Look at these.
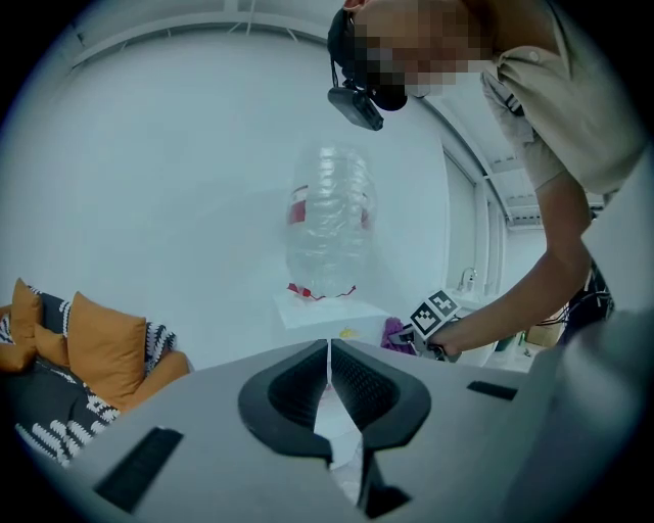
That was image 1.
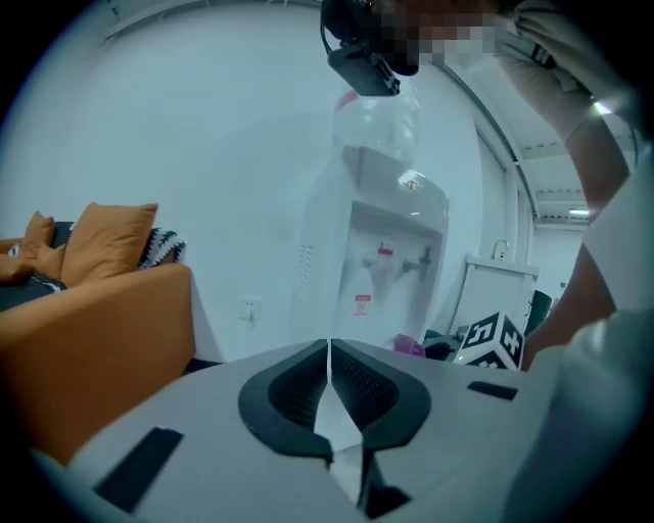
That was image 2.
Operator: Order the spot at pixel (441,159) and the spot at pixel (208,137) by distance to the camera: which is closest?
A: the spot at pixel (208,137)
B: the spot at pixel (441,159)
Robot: A: the spot at pixel (208,137)
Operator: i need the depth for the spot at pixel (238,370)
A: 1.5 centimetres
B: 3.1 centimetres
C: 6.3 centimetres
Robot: C: 6.3 centimetres
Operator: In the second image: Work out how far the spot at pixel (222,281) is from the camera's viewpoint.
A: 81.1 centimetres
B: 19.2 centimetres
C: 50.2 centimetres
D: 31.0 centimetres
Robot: C: 50.2 centimetres
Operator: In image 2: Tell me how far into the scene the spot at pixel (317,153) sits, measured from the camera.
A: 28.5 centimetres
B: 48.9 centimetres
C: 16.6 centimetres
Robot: B: 48.9 centimetres
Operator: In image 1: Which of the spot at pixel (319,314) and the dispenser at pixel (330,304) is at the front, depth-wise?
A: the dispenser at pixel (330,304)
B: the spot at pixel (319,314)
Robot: B: the spot at pixel (319,314)
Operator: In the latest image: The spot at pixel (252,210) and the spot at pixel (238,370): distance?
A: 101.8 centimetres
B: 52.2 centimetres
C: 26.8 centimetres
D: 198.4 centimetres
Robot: B: 52.2 centimetres
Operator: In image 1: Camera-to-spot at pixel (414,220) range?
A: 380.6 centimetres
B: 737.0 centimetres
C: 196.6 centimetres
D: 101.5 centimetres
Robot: D: 101.5 centimetres
